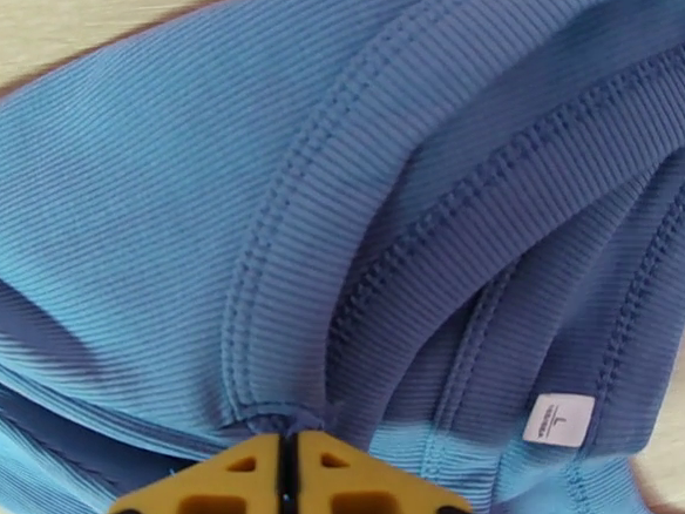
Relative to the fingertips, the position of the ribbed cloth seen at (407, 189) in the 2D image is higher.
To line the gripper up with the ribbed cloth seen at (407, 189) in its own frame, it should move 2 centimeters to the right and 4 centimeters up.
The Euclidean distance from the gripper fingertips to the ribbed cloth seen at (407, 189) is 6 centimeters.
